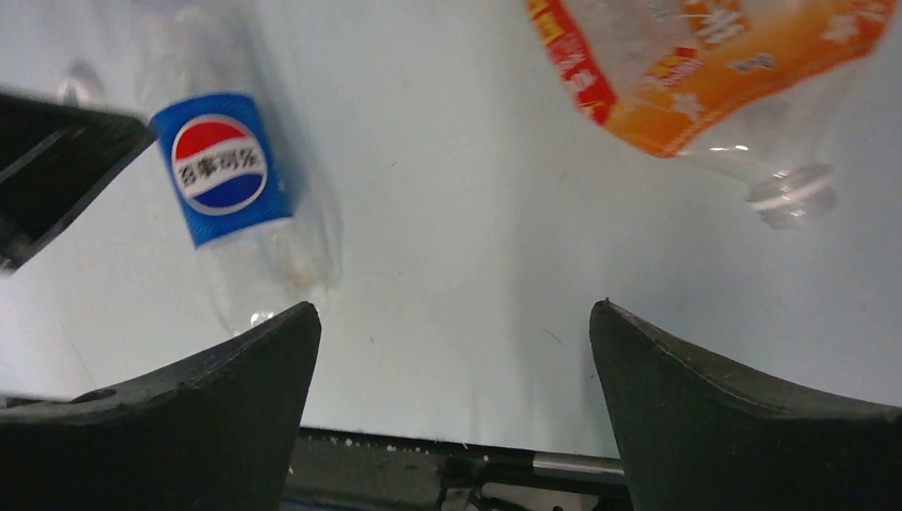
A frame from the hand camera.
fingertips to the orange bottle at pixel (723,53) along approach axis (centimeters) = 9
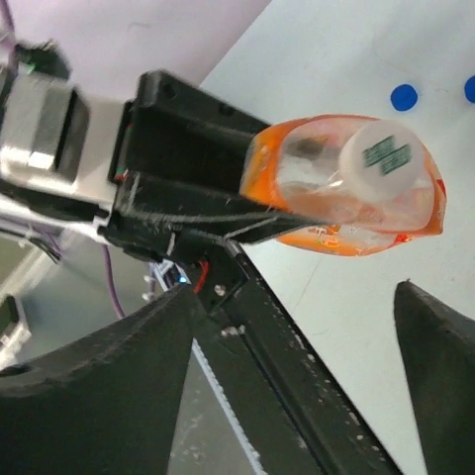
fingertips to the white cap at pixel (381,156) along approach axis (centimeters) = 4
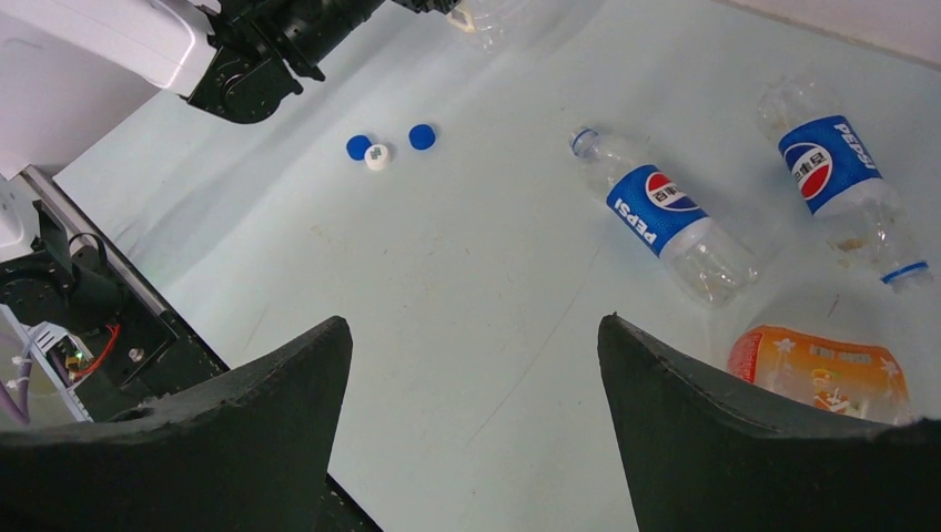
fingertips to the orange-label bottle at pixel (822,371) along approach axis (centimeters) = 7
